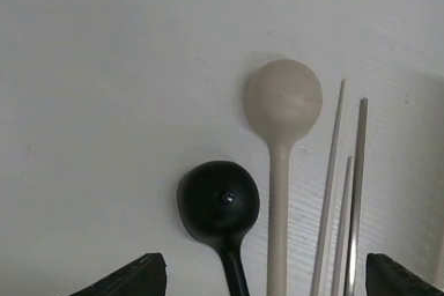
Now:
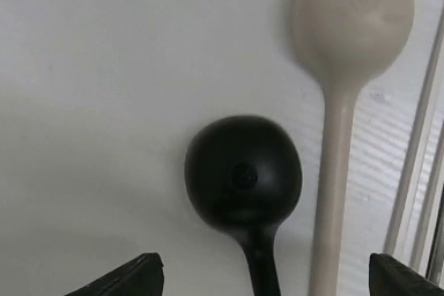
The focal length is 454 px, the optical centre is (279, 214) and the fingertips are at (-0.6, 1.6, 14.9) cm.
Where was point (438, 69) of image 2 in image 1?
[340, 132]
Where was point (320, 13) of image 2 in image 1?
[266, 96]
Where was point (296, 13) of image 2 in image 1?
[248, 97]
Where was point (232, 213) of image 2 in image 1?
[216, 223]
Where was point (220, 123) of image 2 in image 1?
[203, 165]
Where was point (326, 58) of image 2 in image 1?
[270, 124]
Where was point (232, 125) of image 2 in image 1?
[213, 165]
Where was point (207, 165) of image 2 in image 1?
[197, 192]
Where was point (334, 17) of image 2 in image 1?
[275, 99]
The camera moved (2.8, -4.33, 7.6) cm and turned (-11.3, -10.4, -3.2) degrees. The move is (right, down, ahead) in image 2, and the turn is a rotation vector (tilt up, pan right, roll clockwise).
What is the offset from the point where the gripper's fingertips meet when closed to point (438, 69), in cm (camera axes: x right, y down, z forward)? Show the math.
In image 1: (340, 132)
Lens distortion: small
With the camera's turn undone = (340, 132) rotated by (11.3, 10.4, 3.2) degrees = (441, 35)
Parallax in y = 35 - 69 = -34 px
Pixels from centre = 35 - 214 = -179 px
Depth = (focal length · move down - pixels from centre · move ahead) / parallax = (454 · (-4.33) - (-179) · 7.6) / (-34) = (-1965.82 - (-1360.4)) / (-34) = -605.42 / (-34) = 17.8 cm
Right of the camera = (x - centre x) · depth / focal length = (438 - 279) · 17.8 / 454 = 6.2 cm
Down from the camera = (y - centre y) · depth / focal length = (69 - 214) · 17.8 / 454 = -5.7 cm
From the fingertips = (right, down, depth) - fingertips = (6.2, -5.7, 17.8) - (-0.6, 1.6, 14.9) = (6.8, -7.3, 2.9) cm
Between the fingers? no
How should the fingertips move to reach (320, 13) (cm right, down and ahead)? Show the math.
In image 1: (266, 96)
Lens distortion: small
With the camera's turn undone = (266, 96) rotated by (11.3, 10.4, 3.2) degrees = (361, -7)
Parallax in x = 361 - 320 = 41 px
Pixels from centre = 361 - 279 = 82 px
Depth = (focal length · move right - pixels from centre · move ahead) / parallax = (454 · 2.8 - 82 · 7.6) / 41 = (1271.2 - 623.2) / 41 = 648 / 41 = 15.8 cm
Right of the camera = (x - centre x) · depth / focal length = (320 - 279) · 15.8 / 454 = 1.4 cm
Down from the camera = (y - centre y) · depth / focal length = (13 - 214) · 15.8 / 454 = -7.0 cm
From the fingertips = (right, down, depth) - fingertips = (1.4, -7.0, 15.8) - (-0.6, 1.6, 14.9) = (2.0, -8.6, 0.9) cm
Between the fingers? no
